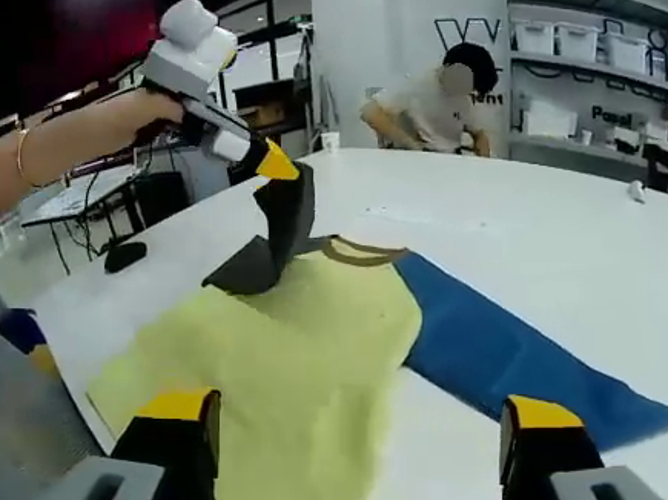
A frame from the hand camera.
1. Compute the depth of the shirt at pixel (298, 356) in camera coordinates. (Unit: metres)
about 0.316 metres
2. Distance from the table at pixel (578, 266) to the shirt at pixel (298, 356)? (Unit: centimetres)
about 42.3 centimetres
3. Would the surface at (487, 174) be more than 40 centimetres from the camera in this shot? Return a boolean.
true
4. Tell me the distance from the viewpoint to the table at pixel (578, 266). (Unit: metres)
about 0.394 metres
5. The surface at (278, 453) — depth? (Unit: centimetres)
about 21.9 centimetres
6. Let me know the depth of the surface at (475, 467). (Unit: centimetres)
about 18.6 centimetres
